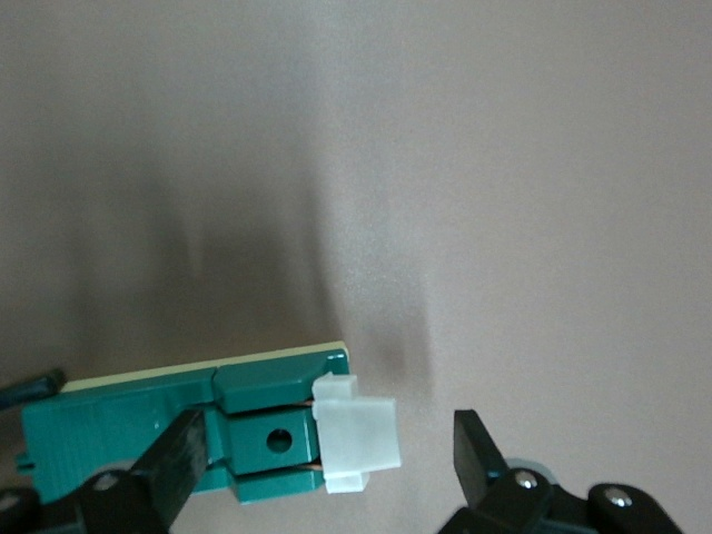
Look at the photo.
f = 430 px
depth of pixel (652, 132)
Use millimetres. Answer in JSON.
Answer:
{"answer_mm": 215}
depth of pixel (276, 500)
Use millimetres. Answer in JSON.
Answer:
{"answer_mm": 196}
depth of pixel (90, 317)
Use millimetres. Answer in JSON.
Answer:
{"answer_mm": 180}
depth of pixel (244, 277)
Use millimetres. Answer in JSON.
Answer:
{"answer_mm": 189}
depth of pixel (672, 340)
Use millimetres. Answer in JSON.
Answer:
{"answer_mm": 222}
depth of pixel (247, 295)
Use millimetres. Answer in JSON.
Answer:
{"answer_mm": 190}
